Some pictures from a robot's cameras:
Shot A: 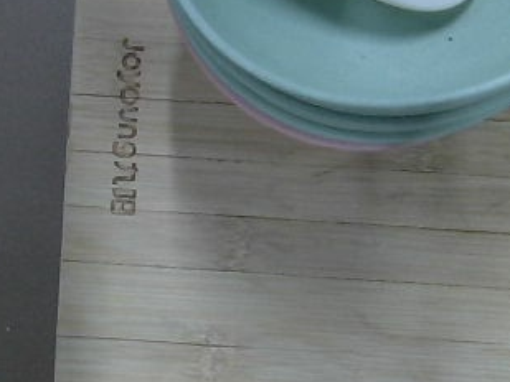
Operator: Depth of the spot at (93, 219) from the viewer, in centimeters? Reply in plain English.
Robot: Judging by eye, the spot at (93, 219) is 30.7 cm from the camera.
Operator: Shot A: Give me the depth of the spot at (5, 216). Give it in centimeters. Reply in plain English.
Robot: The range from the camera to the spot at (5, 216) is 31.3 cm.
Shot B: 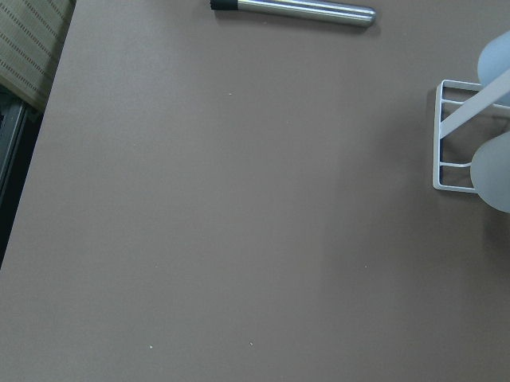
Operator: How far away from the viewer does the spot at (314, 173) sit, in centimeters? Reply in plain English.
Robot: The depth of the spot at (314, 173) is 43.5 cm.
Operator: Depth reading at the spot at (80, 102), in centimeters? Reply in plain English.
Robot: The camera is separated from the spot at (80, 102) by 45.7 cm.
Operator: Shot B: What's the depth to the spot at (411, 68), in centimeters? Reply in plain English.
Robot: The distance between the lens and the spot at (411, 68) is 46.0 cm.
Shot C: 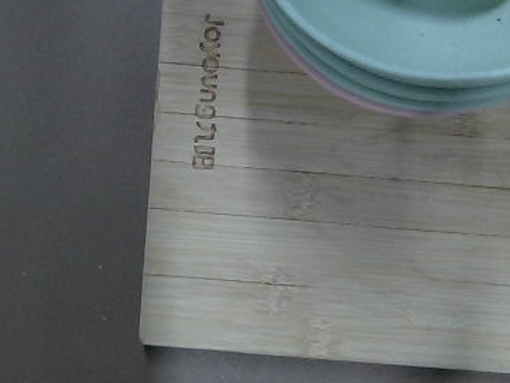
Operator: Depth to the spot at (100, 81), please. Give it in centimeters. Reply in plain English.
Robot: Judging by eye, the spot at (100, 81) is 31.2 cm from the camera.
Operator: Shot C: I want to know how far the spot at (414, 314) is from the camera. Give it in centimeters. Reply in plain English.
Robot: The spot at (414, 314) is at a depth of 30.9 cm.
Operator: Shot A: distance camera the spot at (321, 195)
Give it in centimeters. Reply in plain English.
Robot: The camera is separated from the spot at (321, 195) by 31.5 cm.
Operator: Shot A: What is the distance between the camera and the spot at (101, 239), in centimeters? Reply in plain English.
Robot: From the lens, the spot at (101, 239) is about 30.7 cm away.
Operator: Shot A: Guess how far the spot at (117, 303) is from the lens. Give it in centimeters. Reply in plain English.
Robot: The spot at (117, 303) lies at roughly 30.7 cm from the camera.
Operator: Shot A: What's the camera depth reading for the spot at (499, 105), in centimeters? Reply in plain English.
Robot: Seen from the camera, the spot at (499, 105) lies at a depth of 22.1 cm.
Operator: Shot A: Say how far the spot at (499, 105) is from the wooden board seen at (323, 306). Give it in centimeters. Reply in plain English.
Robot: The straight-line distance between the spot at (499, 105) and the wooden board seen at (323, 306) is 12.3 cm.
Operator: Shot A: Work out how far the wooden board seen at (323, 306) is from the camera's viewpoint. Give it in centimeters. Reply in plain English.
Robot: The distance from the camera to the wooden board seen at (323, 306) is 31.3 cm.
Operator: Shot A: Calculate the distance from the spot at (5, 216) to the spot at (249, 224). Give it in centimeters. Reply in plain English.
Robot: A straight line from the spot at (5, 216) to the spot at (249, 224) would be 10.3 cm long.
